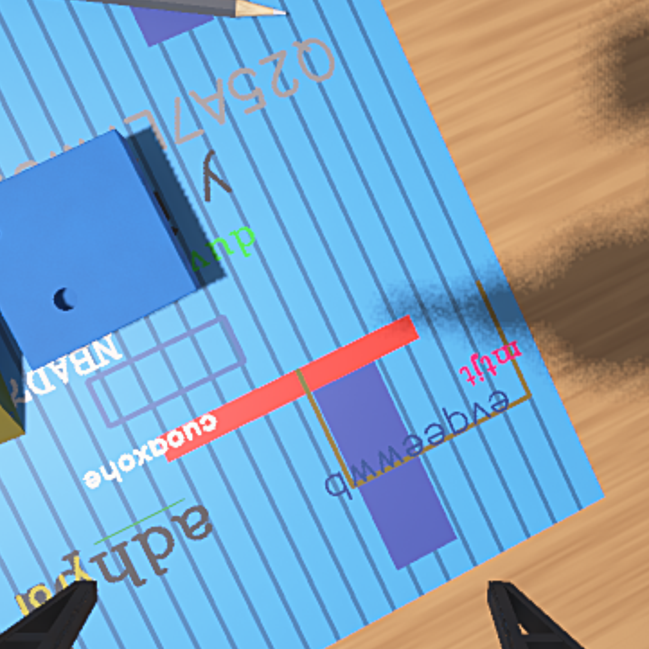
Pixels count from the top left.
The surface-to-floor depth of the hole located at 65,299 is 0.7cm.
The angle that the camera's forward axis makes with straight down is 8°.
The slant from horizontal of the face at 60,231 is 0°.
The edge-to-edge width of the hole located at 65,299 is 1.0cm.
